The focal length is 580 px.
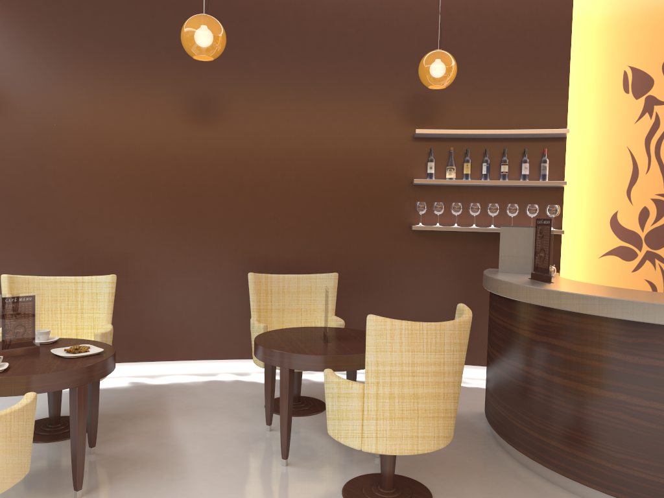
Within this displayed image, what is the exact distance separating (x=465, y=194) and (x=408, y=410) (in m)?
3.12

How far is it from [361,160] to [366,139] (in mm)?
207

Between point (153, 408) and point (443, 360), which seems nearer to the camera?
point (443, 360)

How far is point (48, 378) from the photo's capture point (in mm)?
2742

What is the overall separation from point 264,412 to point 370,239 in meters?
1.97

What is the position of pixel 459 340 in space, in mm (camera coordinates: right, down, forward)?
(611, 440, 2758)

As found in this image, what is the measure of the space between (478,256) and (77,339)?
3.52m

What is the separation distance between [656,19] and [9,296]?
5.90 m

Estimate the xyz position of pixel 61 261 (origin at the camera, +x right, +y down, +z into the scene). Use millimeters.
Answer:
(-2343, 110, 4988)

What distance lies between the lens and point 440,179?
5169 millimetres

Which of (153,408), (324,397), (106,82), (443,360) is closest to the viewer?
(443,360)

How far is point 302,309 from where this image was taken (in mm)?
4714

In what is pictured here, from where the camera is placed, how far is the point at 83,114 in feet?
16.3

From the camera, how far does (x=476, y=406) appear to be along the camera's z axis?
4.56 metres

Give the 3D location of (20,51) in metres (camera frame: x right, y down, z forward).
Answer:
(-2.60, -1.65, 4.79)

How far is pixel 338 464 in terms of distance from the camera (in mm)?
3403

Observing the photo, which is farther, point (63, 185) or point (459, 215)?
point (459, 215)

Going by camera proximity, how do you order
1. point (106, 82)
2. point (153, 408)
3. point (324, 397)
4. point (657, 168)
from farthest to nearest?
point (657, 168)
point (106, 82)
point (324, 397)
point (153, 408)

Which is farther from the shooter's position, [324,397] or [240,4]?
[240,4]

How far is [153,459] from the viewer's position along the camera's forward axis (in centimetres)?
340

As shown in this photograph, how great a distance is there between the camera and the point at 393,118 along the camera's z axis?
17.8 ft

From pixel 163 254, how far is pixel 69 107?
1.48 meters

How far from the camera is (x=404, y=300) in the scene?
5501 mm
